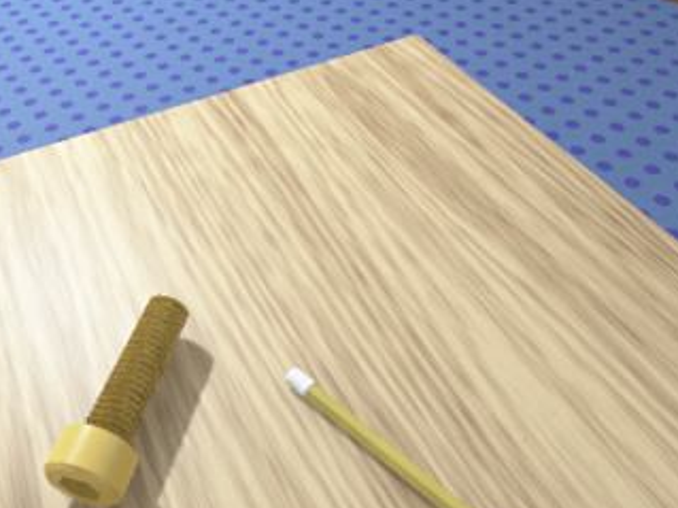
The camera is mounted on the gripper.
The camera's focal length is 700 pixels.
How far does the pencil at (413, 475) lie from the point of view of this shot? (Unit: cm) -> About 26.9 cm.
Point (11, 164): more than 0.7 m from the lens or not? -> Nope.
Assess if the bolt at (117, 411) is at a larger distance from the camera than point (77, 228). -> Nope.
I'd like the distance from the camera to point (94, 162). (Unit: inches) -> Approximately 15.8 in.
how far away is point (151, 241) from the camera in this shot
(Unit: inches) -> The depth is 14.1 in.
